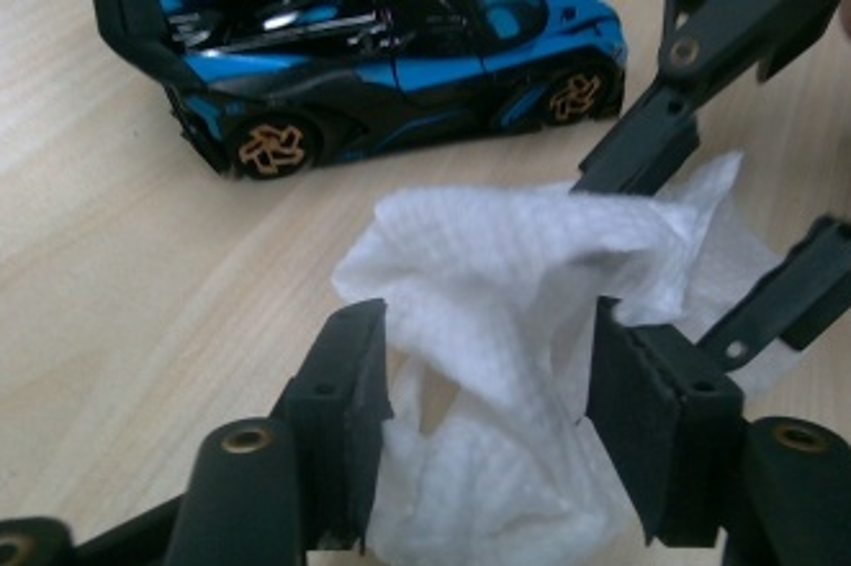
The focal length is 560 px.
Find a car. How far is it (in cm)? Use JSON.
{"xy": [309, 83], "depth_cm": 13.3}
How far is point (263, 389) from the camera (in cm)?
12.1
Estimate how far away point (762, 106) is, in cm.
19.9
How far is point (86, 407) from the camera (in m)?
0.114
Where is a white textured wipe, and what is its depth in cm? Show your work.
Location: (492, 263)
Endpoints: (546, 188), (585, 558)
Apparent span = √((585 − 546)² + (558 − 188)²) = 372 px
Actual span ≈ 6.4 cm
Depth = focal length × actual span / apparent span = 560 × 6.4 / 372 = 9.6 cm
